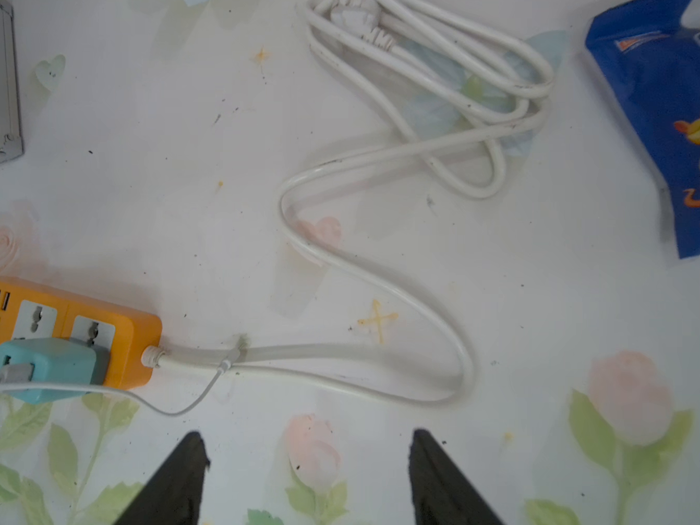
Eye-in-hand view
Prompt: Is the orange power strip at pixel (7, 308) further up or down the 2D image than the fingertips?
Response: up

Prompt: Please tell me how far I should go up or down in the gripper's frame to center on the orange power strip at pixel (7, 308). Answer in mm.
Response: 69mm down

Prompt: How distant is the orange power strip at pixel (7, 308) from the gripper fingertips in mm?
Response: 281mm

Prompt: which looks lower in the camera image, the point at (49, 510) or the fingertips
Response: the point at (49, 510)

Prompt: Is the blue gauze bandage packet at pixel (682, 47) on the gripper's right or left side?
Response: right

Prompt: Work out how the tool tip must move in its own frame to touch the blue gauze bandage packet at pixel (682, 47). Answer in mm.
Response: 206mm right, 93mm up, 158mm forward

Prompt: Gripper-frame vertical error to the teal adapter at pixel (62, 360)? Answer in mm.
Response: 63mm down

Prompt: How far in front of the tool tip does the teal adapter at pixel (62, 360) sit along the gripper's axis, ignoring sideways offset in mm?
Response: 95mm

